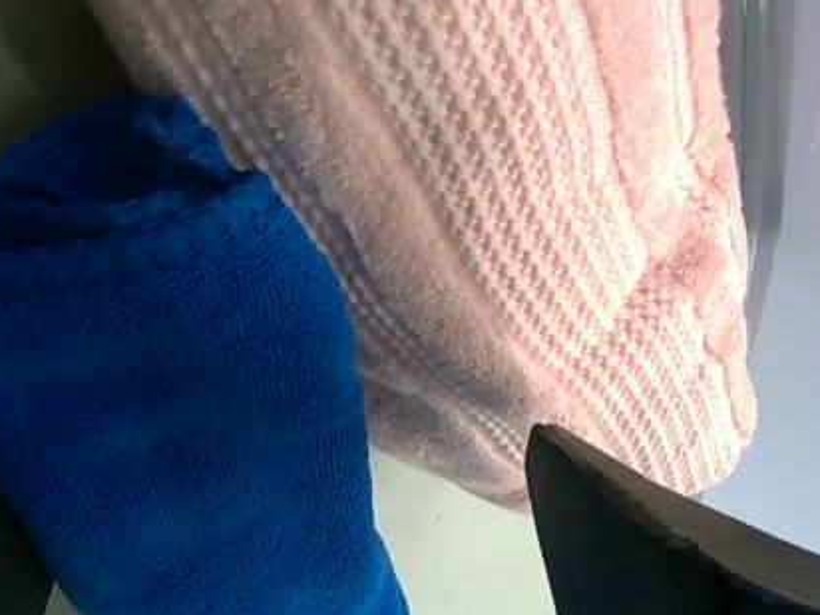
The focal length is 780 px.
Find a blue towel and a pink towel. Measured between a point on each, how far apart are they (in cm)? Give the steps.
Blue towel: pixel (114, 313), depth: about 9.7 cm
Pink towel: pixel (444, 24), depth: about 9.5 cm
Difference in the image plane: about 5.4 cm
Depth difference = 9.7 - 9.5 = 0.2 cm
Total distance = sqrt(difference in the image plane^2 + depth difference^2) = sqrt(5.4^2 + 0.2^2) = 5.4 cm
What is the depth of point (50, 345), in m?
0.10
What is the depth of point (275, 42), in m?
0.09
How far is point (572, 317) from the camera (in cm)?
13.9
